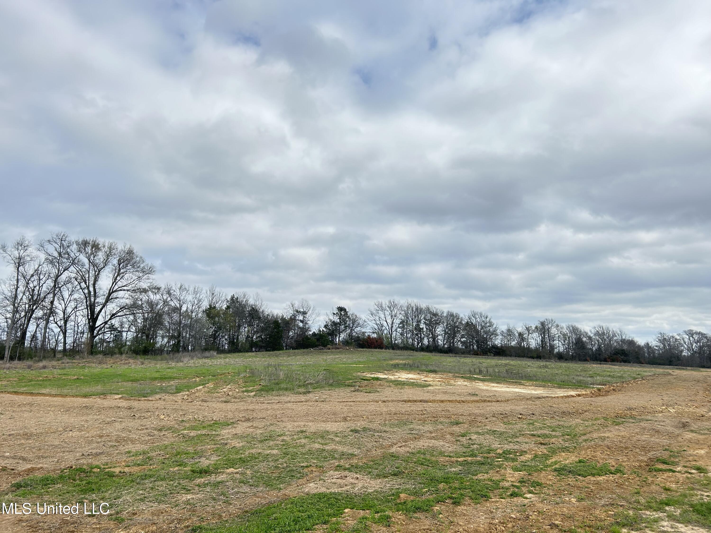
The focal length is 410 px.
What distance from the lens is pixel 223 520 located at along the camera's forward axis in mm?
6906

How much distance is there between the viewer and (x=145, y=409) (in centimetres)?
1684

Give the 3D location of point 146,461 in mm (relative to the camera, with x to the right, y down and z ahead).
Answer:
(-5126, 4766, 10109)

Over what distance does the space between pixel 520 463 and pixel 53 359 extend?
57.3m

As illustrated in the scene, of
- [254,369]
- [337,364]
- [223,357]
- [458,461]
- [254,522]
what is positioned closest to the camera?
[254,522]

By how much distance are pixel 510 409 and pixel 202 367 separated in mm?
26485

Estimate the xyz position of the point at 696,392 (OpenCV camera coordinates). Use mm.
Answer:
(22847, 8420, 27656)

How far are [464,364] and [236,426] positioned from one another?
3435 cm

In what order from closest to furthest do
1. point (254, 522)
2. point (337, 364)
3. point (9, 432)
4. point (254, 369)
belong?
1. point (254, 522)
2. point (9, 432)
3. point (254, 369)
4. point (337, 364)

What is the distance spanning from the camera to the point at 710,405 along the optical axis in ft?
69.2

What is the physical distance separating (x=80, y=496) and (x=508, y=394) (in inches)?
836

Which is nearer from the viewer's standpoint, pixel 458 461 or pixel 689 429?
pixel 458 461

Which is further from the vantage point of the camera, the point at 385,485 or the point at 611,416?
the point at 611,416

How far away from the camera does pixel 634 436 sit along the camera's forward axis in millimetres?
13250

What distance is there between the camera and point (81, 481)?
867 cm

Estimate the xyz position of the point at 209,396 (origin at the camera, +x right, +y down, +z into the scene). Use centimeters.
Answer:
(-754, 671, 2127)

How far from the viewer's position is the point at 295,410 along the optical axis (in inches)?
679

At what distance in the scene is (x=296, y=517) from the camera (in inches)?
272

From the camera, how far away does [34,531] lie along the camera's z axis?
6582 millimetres

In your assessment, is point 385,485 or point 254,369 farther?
point 254,369

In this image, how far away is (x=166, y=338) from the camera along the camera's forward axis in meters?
73.6

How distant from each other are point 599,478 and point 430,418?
7.29 meters

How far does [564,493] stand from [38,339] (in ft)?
248
